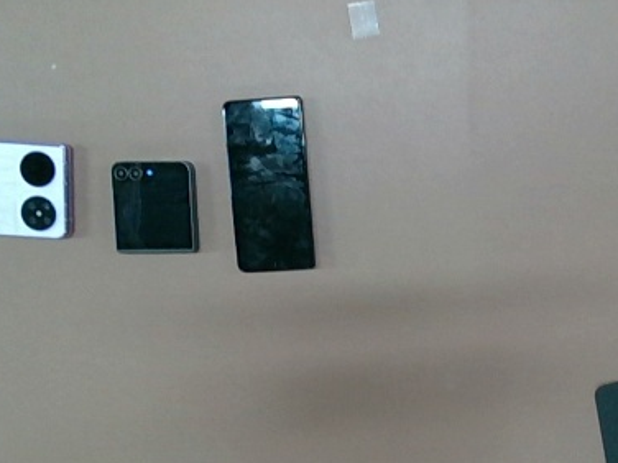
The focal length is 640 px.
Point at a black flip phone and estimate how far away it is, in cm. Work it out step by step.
Pixel: (263, 127)
Edges: (261, 98), (276, 270)
Span in pixels = sqrt((276 - 261)^2 + (270 - 98)^2) = 173 px
Physical span: about 15.7 cm
Distance = focal length * physical span / span in pixels = 640 * 15.7 / 173 = 58.1 cm
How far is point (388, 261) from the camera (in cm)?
60.1
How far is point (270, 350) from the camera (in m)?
0.613
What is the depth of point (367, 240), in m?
0.597
